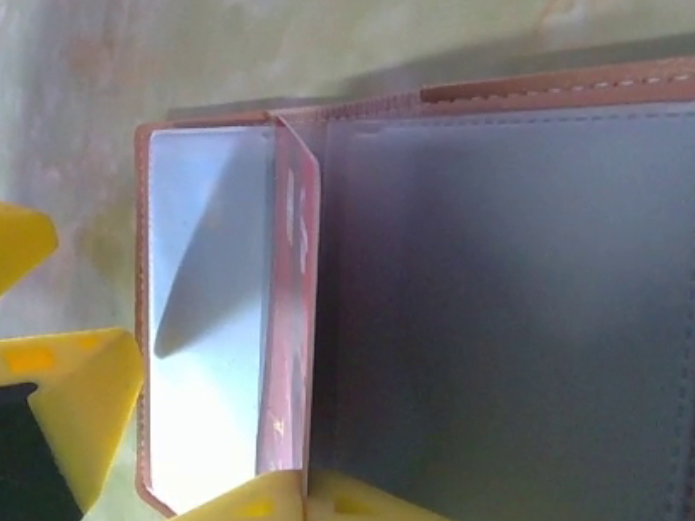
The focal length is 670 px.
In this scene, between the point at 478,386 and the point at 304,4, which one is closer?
the point at 478,386

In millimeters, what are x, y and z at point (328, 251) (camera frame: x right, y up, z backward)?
(-4, 2, -125)

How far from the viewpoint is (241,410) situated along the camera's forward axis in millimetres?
143

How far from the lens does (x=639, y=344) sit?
0.09 metres

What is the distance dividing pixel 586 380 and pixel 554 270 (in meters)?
0.01

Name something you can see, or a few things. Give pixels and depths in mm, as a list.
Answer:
- red card [289, 328]: 125 mm

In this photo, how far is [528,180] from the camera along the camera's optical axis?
0.316 feet

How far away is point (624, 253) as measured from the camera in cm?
8.7

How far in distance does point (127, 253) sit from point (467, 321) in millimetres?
132

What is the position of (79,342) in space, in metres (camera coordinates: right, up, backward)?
(-0.063, -0.019, -0.151)

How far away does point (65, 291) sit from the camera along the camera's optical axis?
9.72 inches

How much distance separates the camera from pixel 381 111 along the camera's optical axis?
0.387ft

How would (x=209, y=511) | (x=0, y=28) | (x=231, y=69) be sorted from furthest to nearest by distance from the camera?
(x=0, y=28)
(x=231, y=69)
(x=209, y=511)

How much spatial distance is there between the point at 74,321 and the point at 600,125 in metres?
0.21

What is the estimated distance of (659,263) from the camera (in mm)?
83

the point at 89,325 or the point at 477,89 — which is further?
the point at 89,325

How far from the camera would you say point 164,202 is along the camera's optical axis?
0.529ft

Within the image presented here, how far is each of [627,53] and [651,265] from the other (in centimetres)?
2.7
